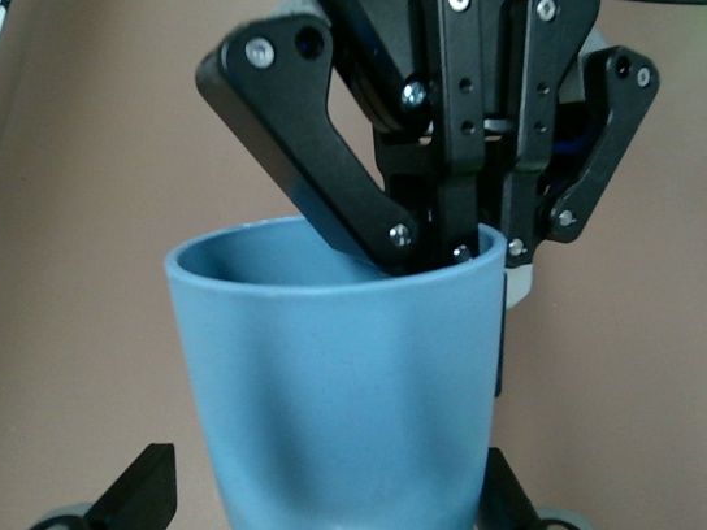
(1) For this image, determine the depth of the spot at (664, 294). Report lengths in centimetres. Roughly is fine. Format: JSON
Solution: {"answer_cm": 49}
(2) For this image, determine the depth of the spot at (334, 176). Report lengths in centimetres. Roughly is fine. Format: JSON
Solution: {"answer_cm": 12}
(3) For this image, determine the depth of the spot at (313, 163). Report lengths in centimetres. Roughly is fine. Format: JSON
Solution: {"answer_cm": 12}
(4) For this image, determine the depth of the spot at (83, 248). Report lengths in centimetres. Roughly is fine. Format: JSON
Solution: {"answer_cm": 51}
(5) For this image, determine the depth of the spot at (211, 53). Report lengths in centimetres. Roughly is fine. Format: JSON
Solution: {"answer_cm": 11}
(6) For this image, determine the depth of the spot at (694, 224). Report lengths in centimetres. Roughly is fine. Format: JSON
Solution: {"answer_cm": 52}
